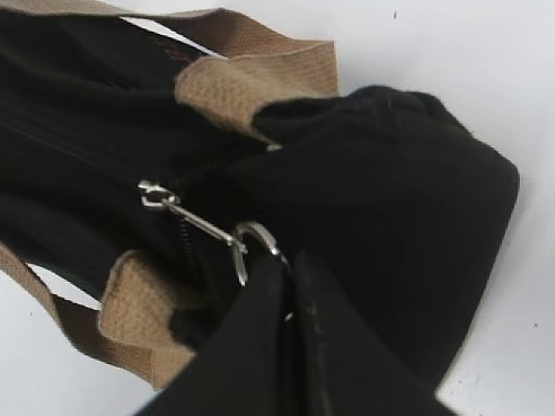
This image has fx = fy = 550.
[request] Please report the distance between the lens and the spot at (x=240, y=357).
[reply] 8cm
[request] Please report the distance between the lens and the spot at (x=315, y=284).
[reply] 10cm
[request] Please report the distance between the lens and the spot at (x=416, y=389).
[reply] 7cm
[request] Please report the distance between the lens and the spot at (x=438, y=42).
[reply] 30cm
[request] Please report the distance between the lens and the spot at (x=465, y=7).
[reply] 29cm
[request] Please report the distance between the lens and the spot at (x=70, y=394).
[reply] 39cm
